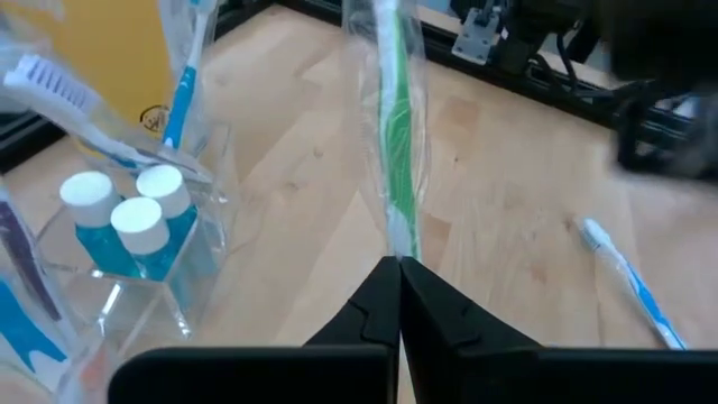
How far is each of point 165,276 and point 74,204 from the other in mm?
56

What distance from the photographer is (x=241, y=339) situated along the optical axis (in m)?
0.238

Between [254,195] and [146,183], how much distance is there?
12.8cm

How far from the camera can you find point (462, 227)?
335mm

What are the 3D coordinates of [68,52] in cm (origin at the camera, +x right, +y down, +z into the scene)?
(-17.3, -9.1, 21.3)

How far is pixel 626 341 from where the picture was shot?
0.291m

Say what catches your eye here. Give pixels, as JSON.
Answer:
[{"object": "clear wrapper", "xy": [392, 146]}, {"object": "clear plastic cup", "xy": [148, 310]}]

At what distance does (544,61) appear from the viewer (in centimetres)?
50.7

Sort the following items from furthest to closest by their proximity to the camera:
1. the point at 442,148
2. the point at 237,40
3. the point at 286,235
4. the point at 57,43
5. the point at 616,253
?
1. the point at 237,40
2. the point at 442,148
3. the point at 616,253
4. the point at 286,235
5. the point at 57,43

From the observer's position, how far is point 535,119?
1.557 feet

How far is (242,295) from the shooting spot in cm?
25.6

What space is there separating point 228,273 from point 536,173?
13.22 inches

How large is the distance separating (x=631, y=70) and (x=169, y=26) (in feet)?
0.847

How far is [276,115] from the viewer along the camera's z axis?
385mm

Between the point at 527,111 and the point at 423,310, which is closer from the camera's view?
the point at 423,310

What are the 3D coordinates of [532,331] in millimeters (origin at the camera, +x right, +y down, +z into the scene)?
(133, 98, 281)

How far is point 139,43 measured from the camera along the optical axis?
0.743 ft

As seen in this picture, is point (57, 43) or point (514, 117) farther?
point (514, 117)
